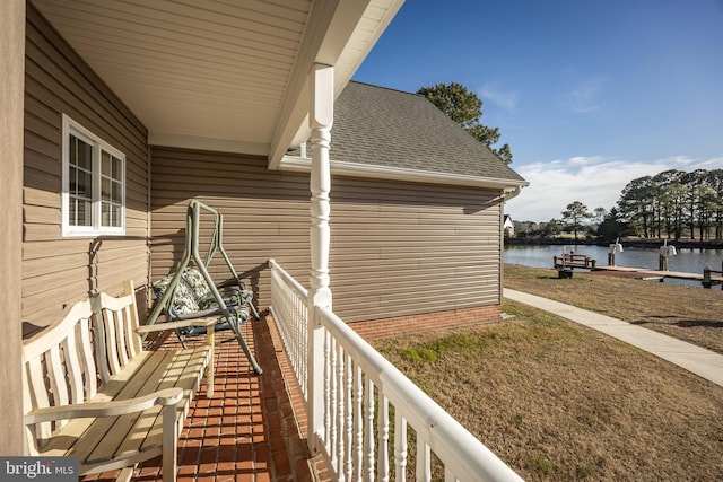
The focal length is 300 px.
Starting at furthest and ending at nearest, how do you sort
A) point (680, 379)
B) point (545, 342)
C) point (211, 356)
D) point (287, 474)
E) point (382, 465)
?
point (545, 342), point (680, 379), point (211, 356), point (287, 474), point (382, 465)

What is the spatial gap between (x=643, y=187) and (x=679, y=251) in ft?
70.1

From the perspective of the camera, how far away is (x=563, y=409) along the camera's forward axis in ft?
11.6

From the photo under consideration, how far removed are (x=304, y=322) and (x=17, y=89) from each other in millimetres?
2063

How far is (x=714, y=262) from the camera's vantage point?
21859 mm

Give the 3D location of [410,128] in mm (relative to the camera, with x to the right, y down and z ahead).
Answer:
(1271, -2922, 7660)

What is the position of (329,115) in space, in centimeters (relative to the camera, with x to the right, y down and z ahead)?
(-22, -86, 202)

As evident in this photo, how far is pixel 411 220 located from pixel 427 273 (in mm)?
1193

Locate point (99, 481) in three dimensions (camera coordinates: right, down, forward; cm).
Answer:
(-155, 143, 176)

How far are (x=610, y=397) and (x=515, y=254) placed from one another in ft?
96.5

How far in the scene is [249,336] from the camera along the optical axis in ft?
13.5

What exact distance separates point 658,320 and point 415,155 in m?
7.18

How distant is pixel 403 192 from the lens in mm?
6055

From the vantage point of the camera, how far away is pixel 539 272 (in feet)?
50.6

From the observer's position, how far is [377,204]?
584 cm

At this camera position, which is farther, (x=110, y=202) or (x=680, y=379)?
(x=680, y=379)

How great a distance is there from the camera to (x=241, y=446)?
206 cm

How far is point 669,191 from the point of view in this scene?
1686 inches

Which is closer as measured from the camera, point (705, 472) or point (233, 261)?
point (705, 472)

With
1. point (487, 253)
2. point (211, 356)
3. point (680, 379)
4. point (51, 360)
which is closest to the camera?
point (51, 360)

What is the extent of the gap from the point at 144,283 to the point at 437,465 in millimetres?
4486

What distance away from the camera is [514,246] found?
41156 millimetres

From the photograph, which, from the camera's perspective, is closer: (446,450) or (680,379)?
(446,450)
